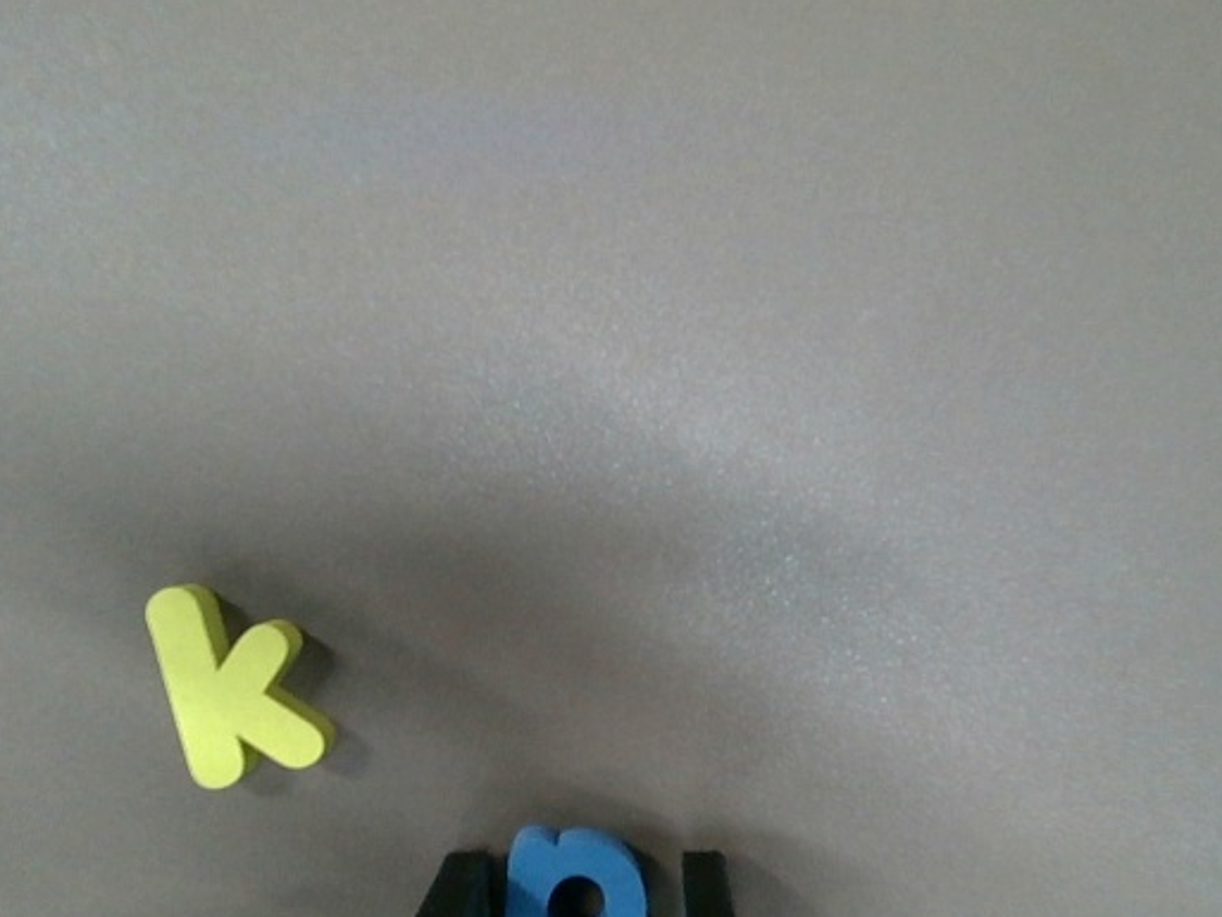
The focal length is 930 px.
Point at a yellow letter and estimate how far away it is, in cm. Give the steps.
Location: (229, 703)
Opposite edges: (170, 696), (294, 661)
Span in pixels = √((294 - 170)² + (696 - 661)²) = 129 px
True span ≈ 2.0 cm
Distance = focal length × true span / span in pixels = 930 × 2.0 / 129 = 14.4 cm
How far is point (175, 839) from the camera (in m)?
0.155
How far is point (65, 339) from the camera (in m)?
0.151
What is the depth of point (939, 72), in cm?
15.7
